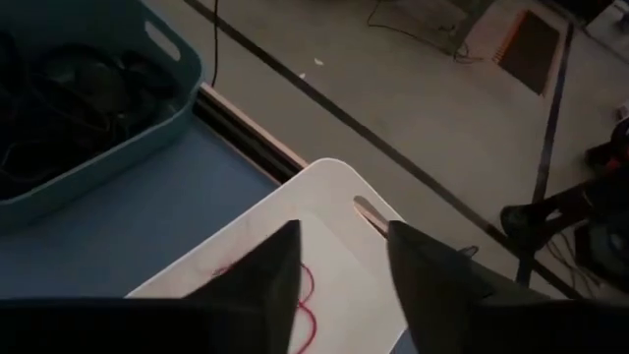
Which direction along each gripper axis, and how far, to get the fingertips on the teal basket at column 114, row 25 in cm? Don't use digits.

Twenty centimetres to the left, nine centimetres up and twenty-three centimetres forward.

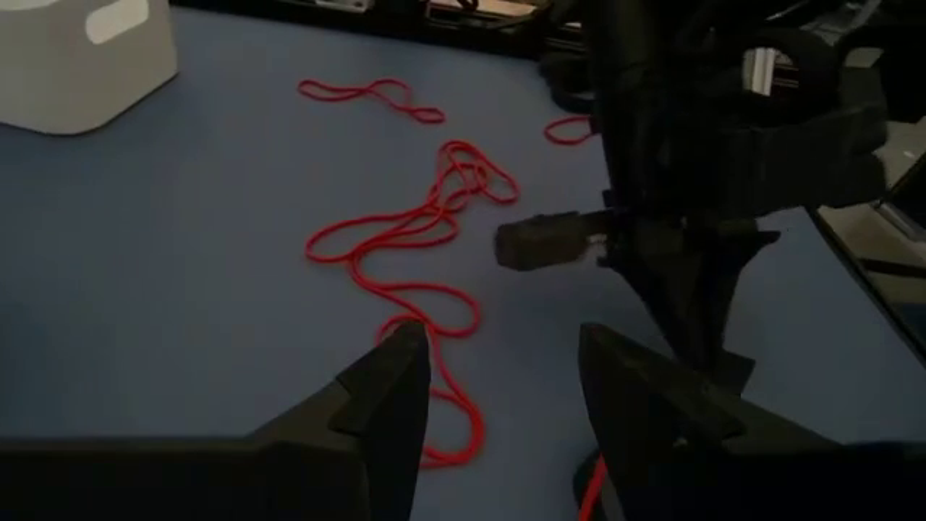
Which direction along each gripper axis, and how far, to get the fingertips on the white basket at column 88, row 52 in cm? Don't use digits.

Twenty-five centimetres to the left, eight centimetres up and twenty-two centimetres forward.

